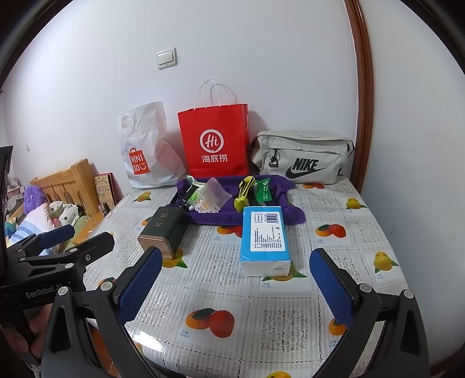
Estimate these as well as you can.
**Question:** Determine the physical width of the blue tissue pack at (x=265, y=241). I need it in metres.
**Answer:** 0.087 m

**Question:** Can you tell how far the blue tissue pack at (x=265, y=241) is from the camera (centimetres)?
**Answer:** 32.5 cm

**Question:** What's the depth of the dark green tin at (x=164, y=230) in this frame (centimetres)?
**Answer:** 36.6 cm

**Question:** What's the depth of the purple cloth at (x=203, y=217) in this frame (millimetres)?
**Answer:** 449 mm

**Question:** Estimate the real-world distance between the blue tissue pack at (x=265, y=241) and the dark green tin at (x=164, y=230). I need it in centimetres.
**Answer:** 21.6 cm

